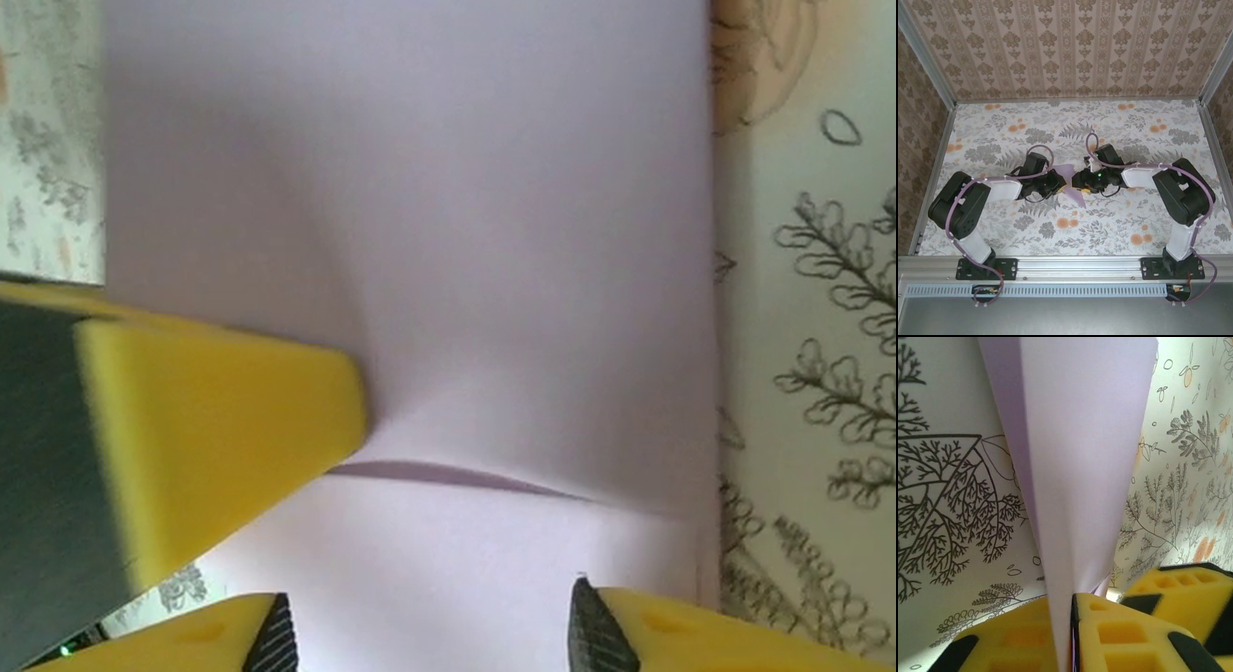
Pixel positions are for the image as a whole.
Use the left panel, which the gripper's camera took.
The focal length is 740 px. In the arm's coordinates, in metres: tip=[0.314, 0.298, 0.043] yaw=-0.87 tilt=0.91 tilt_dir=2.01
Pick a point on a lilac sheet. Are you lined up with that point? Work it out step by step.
Lilac sheet: pixel (440, 174)
Spot straight below the gripper: (592, 543)
Offset right in the picture ≈ -0.027 m
Offset up in the picture ≈ 0.056 m
Picture right, in the arm's axes = (cos(yaw), sin(yaw)) = (cos(-0.87), sin(-0.87)) = (0.645, -0.764)
Picture up, in the arm's axes = (-sin(yaw), cos(yaw)) = (0.764, 0.645)
Move = offset right × picture right + offset up × picture up = -0.027 × (0.645, -0.764) + 0.056 × (0.764, 0.645) = (0.025, 0.057) m
New position = tip + move = (0.314, 0.298) + (0.025, 0.057) = (0.339, 0.355) m
Length of the move = √(0.025² + 0.057²) = 0.062 m
Lined up (within 0.02 m)? 0.062 ≥ 0.02, so no
